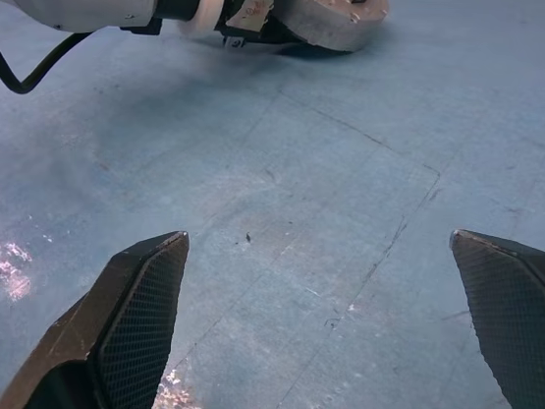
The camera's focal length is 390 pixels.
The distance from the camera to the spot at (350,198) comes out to 17 centimeters.
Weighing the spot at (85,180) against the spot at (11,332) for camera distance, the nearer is the spot at (11,332).
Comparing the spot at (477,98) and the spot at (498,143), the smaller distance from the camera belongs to the spot at (498,143).
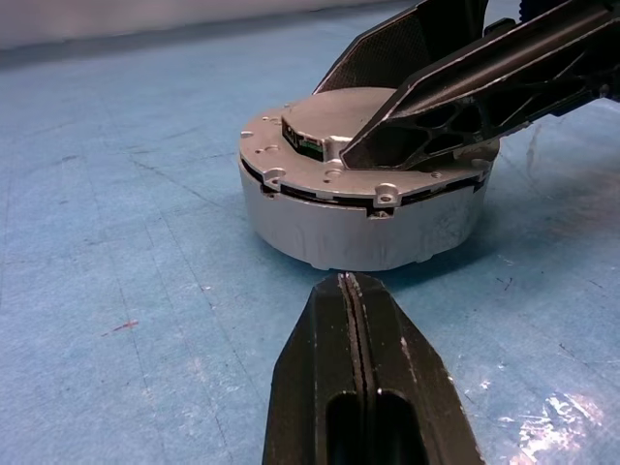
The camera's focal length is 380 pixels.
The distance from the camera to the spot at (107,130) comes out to 26 centimeters.
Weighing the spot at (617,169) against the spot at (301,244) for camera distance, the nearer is the spot at (301,244).
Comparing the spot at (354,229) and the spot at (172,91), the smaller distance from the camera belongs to the spot at (354,229).
